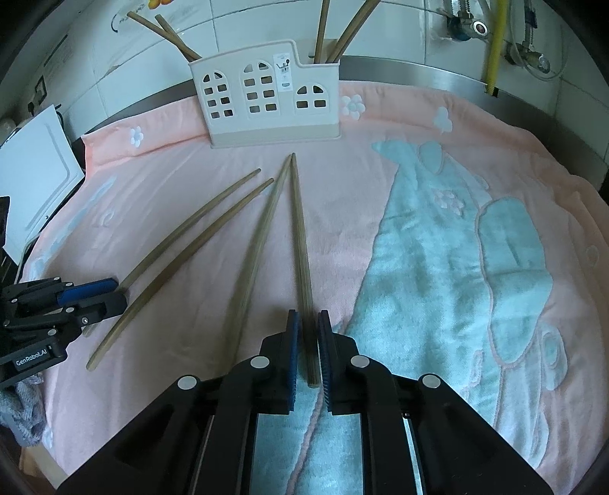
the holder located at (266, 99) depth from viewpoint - 24.2 cm
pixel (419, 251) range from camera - 15.2 cm
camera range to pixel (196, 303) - 14.2 cm
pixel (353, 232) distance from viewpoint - 17.1 cm
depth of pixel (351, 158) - 24.8 cm
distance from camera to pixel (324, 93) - 23.5 cm
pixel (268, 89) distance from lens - 23.1 cm
